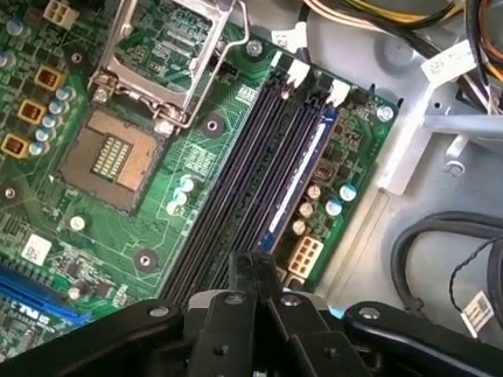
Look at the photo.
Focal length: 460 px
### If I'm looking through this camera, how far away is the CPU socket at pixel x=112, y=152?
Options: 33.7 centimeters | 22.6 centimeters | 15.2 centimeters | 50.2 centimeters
22.6 centimeters

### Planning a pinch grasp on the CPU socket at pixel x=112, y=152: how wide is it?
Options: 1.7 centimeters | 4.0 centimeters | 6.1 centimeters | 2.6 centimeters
4.0 centimeters

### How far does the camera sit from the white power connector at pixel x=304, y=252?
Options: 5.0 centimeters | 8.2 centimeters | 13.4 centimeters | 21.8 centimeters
21.8 centimeters

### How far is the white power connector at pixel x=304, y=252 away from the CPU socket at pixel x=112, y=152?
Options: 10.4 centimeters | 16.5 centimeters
10.4 centimeters

